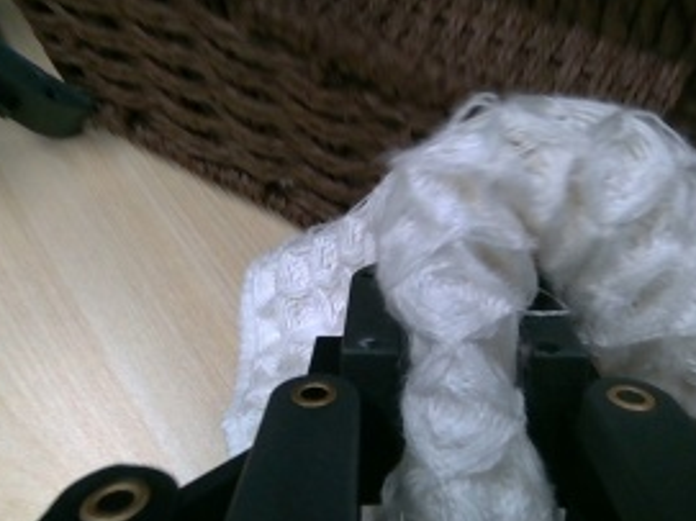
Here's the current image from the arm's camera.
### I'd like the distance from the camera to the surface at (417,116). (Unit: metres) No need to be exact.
Somewhere near 0.10 metres.

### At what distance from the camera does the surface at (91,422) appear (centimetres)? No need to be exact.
15 centimetres or so.

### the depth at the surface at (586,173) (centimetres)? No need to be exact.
Estimated at 8 centimetres.

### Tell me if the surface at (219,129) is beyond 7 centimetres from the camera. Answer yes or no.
Yes.

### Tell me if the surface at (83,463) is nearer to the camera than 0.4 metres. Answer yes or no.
Yes.

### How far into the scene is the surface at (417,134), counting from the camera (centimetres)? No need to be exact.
I'd estimate 11 centimetres.

